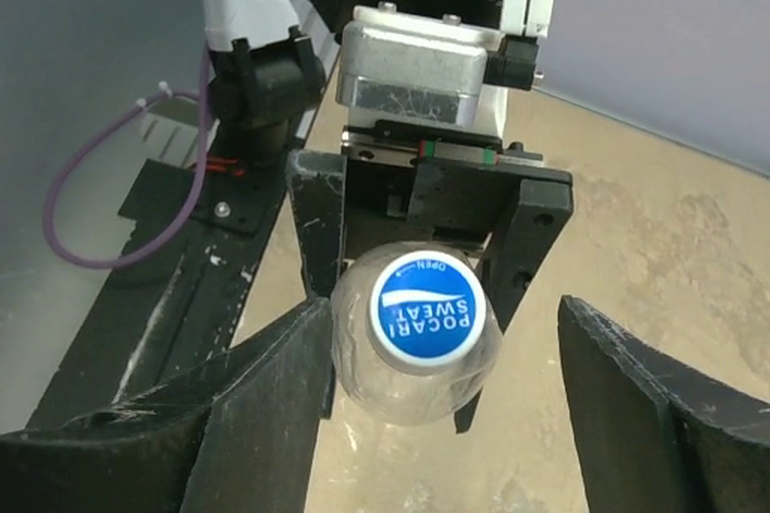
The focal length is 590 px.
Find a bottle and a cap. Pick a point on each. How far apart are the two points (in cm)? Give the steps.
Bottle: at (416, 343), depth ≈ 14.3 cm
Cap: at (426, 304), depth ≈ 14.4 cm
Difference in the image plane ≈ 1.0 cm
Depth difference = 14.4 − 14.3 = 0.1 cm
Distance = √(difference in the image plane² + depth difference²) = √(1.0² + 0.1²) = 1.0 cm
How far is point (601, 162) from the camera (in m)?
0.751
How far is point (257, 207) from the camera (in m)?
0.554
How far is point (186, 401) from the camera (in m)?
0.082
